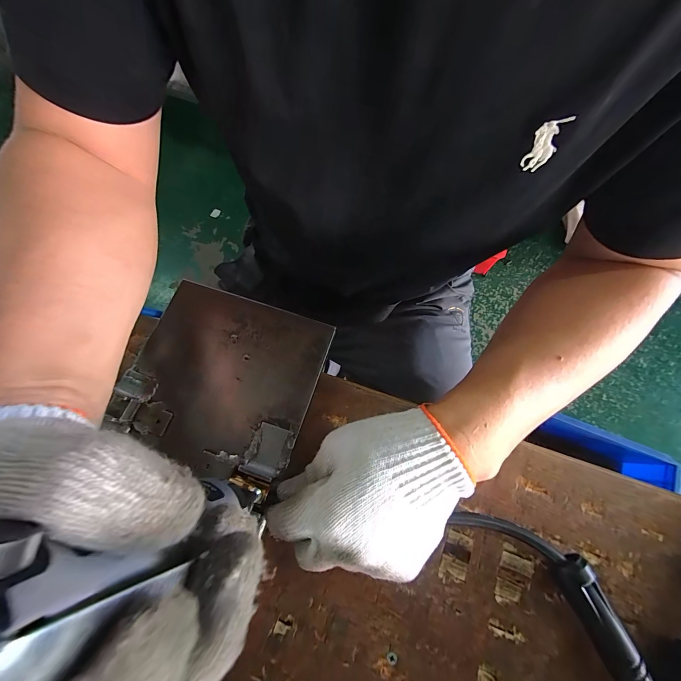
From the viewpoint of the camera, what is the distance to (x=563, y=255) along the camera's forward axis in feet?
0.951

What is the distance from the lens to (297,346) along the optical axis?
289 mm

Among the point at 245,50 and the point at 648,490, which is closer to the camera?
the point at 245,50

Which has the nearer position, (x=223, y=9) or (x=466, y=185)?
(x=223, y=9)

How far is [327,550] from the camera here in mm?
188

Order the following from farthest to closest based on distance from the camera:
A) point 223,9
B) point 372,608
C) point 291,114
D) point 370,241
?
point 370,241 > point 372,608 > point 291,114 > point 223,9

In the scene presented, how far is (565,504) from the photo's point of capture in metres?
0.252

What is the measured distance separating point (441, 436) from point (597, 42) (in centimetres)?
22.0

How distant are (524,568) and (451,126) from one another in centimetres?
32.9

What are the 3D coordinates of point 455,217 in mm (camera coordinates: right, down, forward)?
(93, -100, 246)

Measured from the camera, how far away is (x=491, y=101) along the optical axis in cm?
17.5

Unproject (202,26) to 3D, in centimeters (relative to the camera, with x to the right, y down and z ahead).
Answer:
(-8.0, -18.2, 17.6)

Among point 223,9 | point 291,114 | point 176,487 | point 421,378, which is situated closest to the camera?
point 176,487

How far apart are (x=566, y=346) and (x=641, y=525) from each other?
0.538 ft

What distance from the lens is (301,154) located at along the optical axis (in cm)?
23.6

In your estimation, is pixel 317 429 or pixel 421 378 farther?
pixel 421 378

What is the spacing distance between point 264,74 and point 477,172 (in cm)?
15.2

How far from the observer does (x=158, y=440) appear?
0.264 meters

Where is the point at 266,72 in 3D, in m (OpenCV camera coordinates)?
(-0.046, -0.165, 0.188)

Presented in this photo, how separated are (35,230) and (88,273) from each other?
0.113 ft

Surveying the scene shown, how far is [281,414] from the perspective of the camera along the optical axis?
27.0 centimetres

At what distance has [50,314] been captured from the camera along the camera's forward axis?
0.165 m

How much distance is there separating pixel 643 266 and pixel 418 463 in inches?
9.14
